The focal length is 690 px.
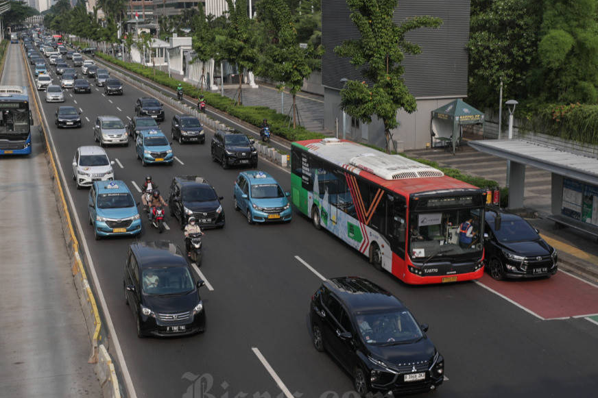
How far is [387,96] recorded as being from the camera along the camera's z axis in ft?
112

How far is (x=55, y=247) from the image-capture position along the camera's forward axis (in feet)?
80.3

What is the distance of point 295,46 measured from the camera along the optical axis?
46.6 metres

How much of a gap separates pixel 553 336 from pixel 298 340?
6230mm

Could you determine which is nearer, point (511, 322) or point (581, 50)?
point (511, 322)

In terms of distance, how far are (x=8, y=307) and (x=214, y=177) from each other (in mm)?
17167

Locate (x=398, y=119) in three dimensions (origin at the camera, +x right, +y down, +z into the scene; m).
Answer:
(6.05, -4.82, 42.24)

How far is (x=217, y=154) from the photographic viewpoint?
3880 centimetres

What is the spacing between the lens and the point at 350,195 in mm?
23470

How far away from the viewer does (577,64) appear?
38912 millimetres

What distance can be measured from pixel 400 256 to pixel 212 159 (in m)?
21.7

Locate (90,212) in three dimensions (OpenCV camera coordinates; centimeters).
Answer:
(-791, 52, 2617)

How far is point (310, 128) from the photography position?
50.5m

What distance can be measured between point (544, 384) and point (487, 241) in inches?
296

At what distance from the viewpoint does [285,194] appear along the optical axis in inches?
1082

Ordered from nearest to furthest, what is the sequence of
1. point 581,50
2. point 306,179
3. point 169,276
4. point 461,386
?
point 461,386
point 169,276
point 306,179
point 581,50

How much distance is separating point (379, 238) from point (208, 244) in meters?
6.51

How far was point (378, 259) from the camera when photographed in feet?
71.1

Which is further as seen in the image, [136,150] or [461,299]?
[136,150]

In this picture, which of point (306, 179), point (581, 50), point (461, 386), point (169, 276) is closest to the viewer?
point (461, 386)

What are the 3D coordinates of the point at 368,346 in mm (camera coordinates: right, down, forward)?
(1391, 2962, 13873)

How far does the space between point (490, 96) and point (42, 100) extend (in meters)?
43.0

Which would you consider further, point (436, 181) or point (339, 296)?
point (436, 181)
